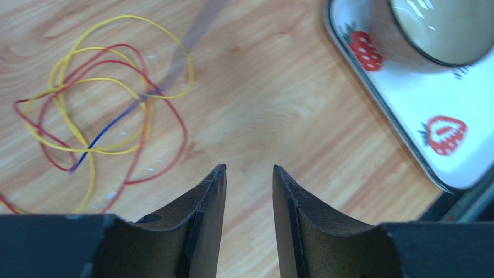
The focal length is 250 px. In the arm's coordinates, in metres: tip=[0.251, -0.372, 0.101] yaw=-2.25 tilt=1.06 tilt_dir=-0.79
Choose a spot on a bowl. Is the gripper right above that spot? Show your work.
Bowl: at (431, 35)
Where the gripper would land: (230, 177)
Error right in the picture ≈ 0.213 m
Error up in the picture ≈ 0.157 m
Picture right, in the arm's axes = (cos(yaw), sin(yaw)) = (cos(-2.25), sin(-2.25)) = (-0.628, -0.778)
Picture up, in the arm's axes = (-sin(yaw), cos(yaw)) = (0.778, -0.628)
Move = error right · picture right + error up · picture up = 0.213 · (-0.628, -0.778) + 0.157 · (0.778, -0.628) = (-0.012, -0.264) m
Target = tip + move = (0.251, -0.372) + (-0.012, -0.264) = (0.239, -0.636) m
Distance to move = √((-0.012)² + (-0.264)²) = 0.264 m
Lined up (within 0.02 m)? 0.264 ≥ 0.02, so no
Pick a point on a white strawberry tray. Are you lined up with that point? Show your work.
White strawberry tray: at (436, 105)
Where the gripper would land: (230, 177)
Error right in the picture ≈ 0.240 m
Error up in the picture ≈ 0.087 m
Picture right, in the arm's axes = (cos(yaw), sin(yaw)) = (cos(-2.25), sin(-2.25)) = (-0.628, -0.778)
Picture up, in the arm's axes = (-sin(yaw), cos(yaw)) = (0.778, -0.628)
Move = error right · picture right + error up · picture up = 0.240 · (-0.628, -0.778) + 0.087 · (0.778, -0.628) = (-0.083, -0.241) m
Target = tip + move = (0.251, -0.372) + (-0.083, -0.241) = (0.168, -0.613) m
Distance to move = √((-0.083)² + (-0.241)²) = 0.255 m
Lined up (within 0.02 m)? 0.255 ≥ 0.02, so no
